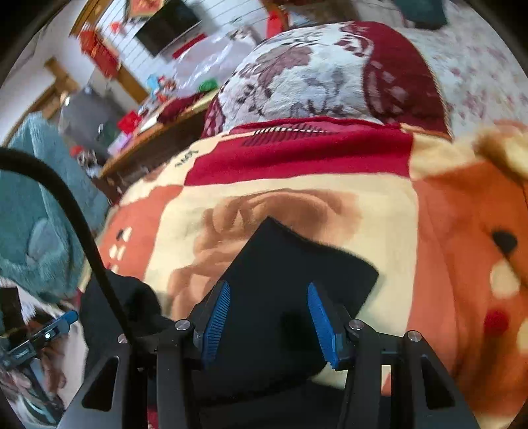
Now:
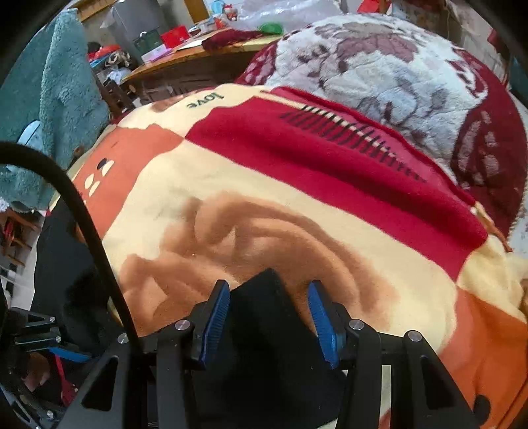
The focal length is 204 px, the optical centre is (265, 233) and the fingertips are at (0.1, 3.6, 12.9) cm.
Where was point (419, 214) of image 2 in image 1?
[355, 153]
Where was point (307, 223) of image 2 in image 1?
[281, 190]
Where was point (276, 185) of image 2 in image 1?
[255, 182]
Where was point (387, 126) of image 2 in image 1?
[316, 116]
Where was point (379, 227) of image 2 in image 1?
[330, 173]
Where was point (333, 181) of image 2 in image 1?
[289, 164]
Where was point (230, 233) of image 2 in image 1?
[237, 215]
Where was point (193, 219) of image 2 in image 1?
[211, 222]
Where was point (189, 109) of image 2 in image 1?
[178, 167]
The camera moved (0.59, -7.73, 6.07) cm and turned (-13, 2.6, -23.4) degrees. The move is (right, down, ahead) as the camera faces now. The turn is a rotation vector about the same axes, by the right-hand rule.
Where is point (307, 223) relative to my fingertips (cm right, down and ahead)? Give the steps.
In image 1: (281, 190)
Lens distortion: small
With the camera's turn undone = (281, 190) rotated by (13, -2.6, 23.4) degrees = (299, 149)
Parallax in y = 149 - 223 = -74 px
Pixels from centre = 149 - 233 = -84 px
Depth = (focal length * move down - pixels from centre * move ahead) / parallax = (204 * (-7.73) - (-84) * 6.07) / (-74) = (-1576.92 - (-509.88)) / (-74) = -1067.04 / (-74) = 14.4 cm
Right of the camera = (x - centre x) * depth / focal length = (307 - 265) * 14.4 / 204 = 3.0 cm
Down from the camera = (y - centre y) * depth / focal length = (223 - 233) * 14.4 / 204 = -0.7 cm
Offset = (right, down, depth) - fingertips = (3.0, -0.7, 14.4) - (0.1, 3.6, 12.9) = (2.9, -4.3, 1.5) cm
Would the fingertips close on that exact spot? no
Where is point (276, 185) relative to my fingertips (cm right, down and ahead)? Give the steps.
In image 1: (255, 182)
Lens distortion: small
With the camera's turn undone = (255, 182) rotated by (13, -2.6, 23.4) degrees = (278, 128)
Parallax in y = 128 - 185 = -57 px
Pixels from centre = 128 - 233 = -105 px
Depth = (focal length * move down - pixels from centre * move ahead) / parallax = (204 * (-7.73) - (-105) * 6.07) / (-57) = (-1576.92 - (-637.35)) / (-57) = -939.57 / (-57) = 16.5 cm
Right of the camera = (x - centre x) * depth / focal length = (276 - 265) * 16.5 / 204 = 0.9 cm
Down from the camera = (y - centre y) * depth / focal length = (185 - 233) * 16.5 / 204 = -3.9 cm
Offset = (right, down, depth) - fingertips = (0.9, -3.9, 16.5) - (0.1, 3.6, 12.9) = (0.8, -7.5, 3.6) cm
Would the fingertips close on that exact spot? no
